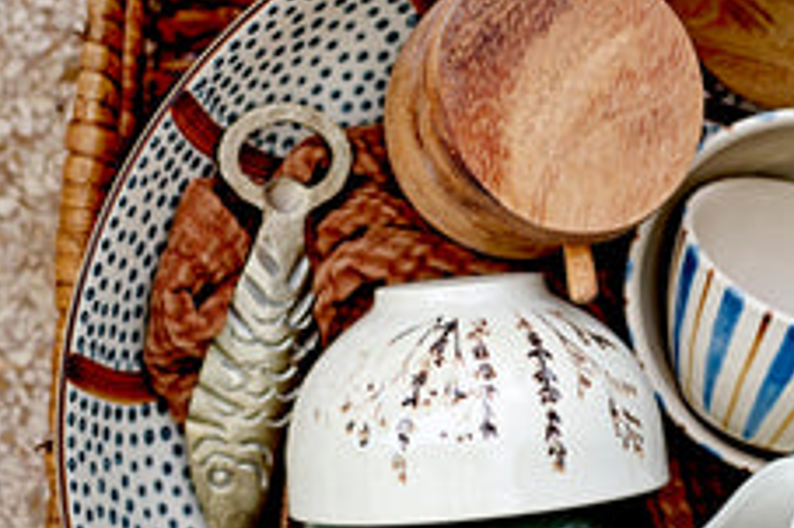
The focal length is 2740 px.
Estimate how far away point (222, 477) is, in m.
0.907
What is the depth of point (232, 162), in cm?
90.3
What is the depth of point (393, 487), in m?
0.826
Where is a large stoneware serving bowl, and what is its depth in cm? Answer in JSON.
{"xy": [351, 75], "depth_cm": 93.1}
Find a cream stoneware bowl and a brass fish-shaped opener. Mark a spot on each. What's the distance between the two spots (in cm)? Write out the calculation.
Cream stoneware bowl: at (470, 410), depth ≈ 82.4 cm
Brass fish-shaped opener: at (257, 337), depth ≈ 89.3 cm
Offset in the image plane ≈ 7.4 cm
Depth offset = 89.3 − 82.4 = 6.9 cm
Total distance = √(offset in the image plane² + depth offset²) = √(7.4² + 6.9²) = 10.1 cm
